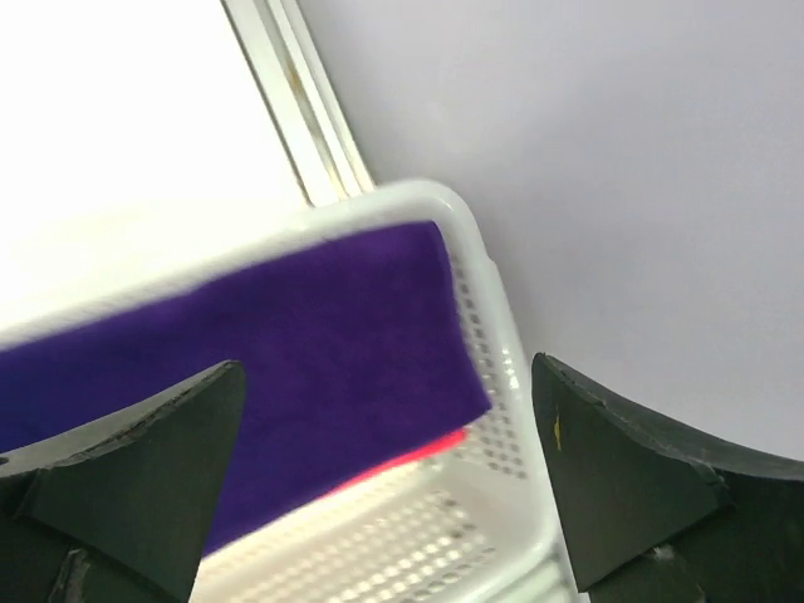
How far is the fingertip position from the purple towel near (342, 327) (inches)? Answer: 6.5 inches.
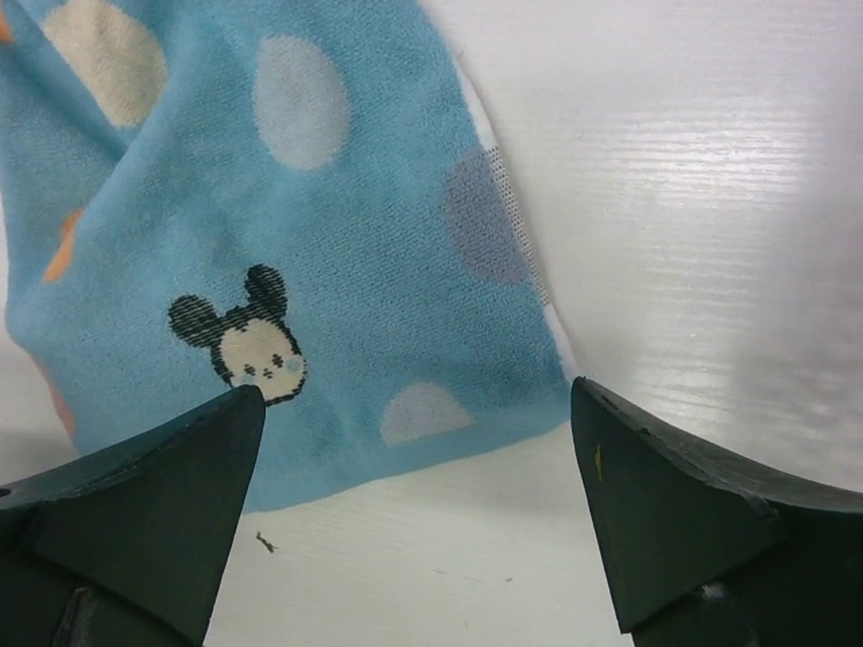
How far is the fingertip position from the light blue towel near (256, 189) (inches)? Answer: 4.6 inches.
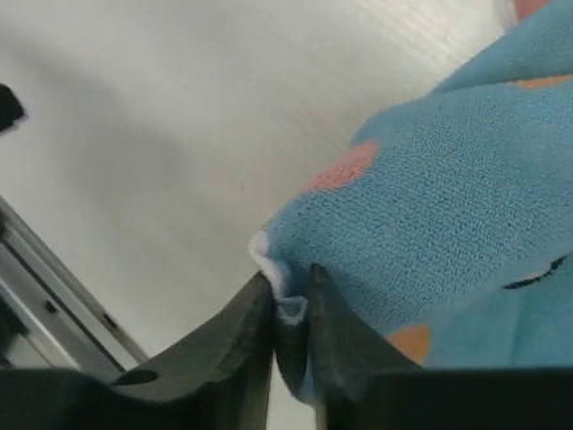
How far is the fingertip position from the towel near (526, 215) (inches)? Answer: 2.9 inches.
